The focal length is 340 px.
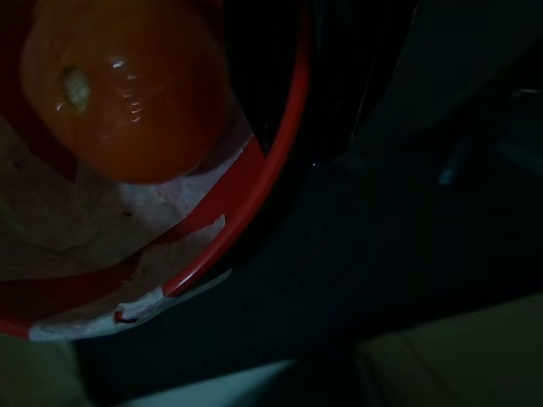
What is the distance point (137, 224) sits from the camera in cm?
13.7

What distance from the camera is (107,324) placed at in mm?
79

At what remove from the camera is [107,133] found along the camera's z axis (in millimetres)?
98

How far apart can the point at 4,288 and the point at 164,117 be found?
0.073 m

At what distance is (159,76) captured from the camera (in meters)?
0.094

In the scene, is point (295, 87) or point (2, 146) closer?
point (295, 87)

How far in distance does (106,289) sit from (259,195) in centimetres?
7.3

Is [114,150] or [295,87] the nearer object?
[295,87]

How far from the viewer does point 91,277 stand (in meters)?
0.119

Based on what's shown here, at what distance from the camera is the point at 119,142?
9.9 cm

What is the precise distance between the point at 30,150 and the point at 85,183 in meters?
0.024

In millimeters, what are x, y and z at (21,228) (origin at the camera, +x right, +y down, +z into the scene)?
(-93, 8, 124)

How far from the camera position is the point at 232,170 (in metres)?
0.124

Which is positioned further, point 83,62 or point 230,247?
point 83,62

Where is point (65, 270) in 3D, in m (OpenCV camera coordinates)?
(-0.075, 0.023, 0.122)

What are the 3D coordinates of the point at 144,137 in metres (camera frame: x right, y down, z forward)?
(-0.037, -0.021, 0.098)

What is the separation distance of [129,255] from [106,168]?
0.038 m

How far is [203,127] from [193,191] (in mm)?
33

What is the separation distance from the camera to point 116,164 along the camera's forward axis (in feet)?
0.344

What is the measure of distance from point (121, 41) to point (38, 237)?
3.23 inches

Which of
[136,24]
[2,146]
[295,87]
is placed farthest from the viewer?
[2,146]

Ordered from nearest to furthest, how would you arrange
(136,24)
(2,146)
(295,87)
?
(295,87), (136,24), (2,146)

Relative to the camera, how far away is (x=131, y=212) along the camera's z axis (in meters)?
0.138
